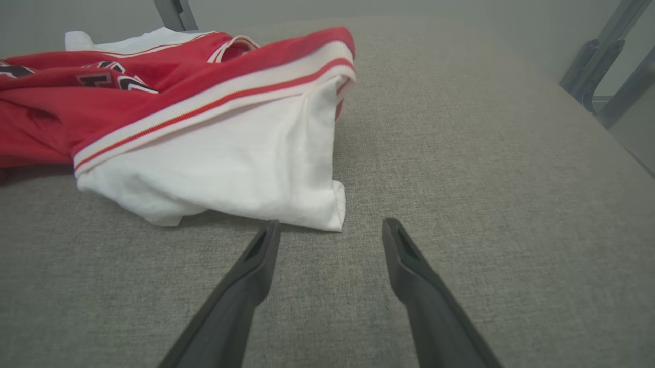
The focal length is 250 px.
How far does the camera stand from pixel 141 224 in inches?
5.16

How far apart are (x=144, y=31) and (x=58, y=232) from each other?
2.117 ft

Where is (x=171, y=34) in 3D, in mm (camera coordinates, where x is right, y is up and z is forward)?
(-187, 179, 297)

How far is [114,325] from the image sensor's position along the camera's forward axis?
10.3 centimetres

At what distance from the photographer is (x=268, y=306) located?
10.9cm

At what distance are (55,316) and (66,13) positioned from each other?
0.760 m

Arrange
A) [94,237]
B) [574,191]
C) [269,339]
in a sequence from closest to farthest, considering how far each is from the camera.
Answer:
1. [269,339]
2. [94,237]
3. [574,191]

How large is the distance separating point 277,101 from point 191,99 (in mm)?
44

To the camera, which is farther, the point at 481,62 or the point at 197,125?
the point at 481,62

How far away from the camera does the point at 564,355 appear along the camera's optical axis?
10.1 cm

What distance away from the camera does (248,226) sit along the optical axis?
5.16 inches

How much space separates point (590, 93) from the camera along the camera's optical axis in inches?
27.39

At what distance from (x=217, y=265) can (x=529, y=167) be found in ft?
0.641

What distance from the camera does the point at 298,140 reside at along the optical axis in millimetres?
125

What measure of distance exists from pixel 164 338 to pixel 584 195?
0.237m

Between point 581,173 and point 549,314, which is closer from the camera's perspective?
point 549,314

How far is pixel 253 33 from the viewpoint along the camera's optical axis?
30.4cm

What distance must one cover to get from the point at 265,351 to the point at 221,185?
0.072 meters

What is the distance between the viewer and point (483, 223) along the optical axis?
0.137 m

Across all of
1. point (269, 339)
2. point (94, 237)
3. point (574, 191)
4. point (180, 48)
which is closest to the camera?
point (269, 339)

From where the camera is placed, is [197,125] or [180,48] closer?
[197,125]

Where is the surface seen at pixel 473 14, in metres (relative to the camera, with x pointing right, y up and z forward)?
(0.340, 0.389, 0.567)

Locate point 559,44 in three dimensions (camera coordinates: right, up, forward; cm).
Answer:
(60.7, 36.0, 62.5)
